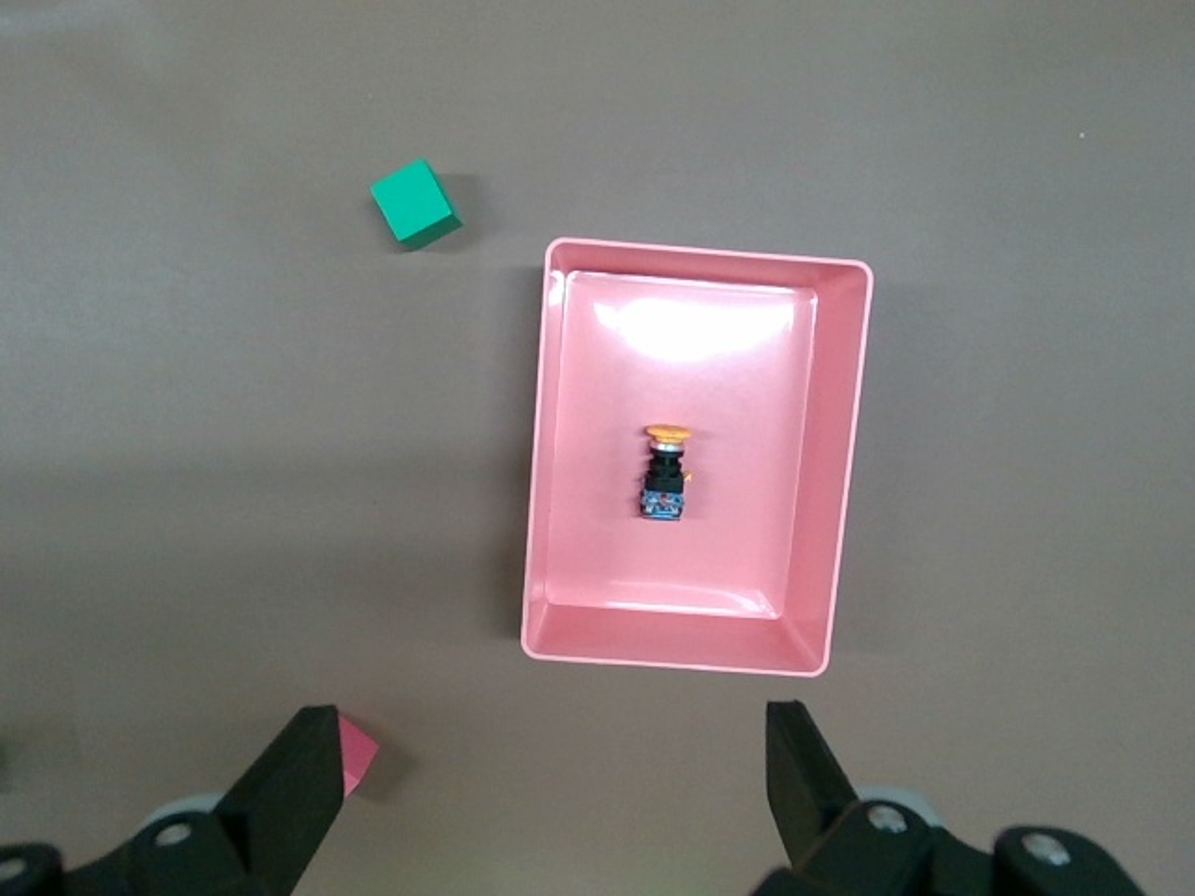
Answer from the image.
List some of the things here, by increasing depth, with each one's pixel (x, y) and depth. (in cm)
- green cube: [411, 198], 57.1 cm
- toy minifigure: [661, 495], 62.0 cm
- pink plastic tray: [759, 355], 63.2 cm

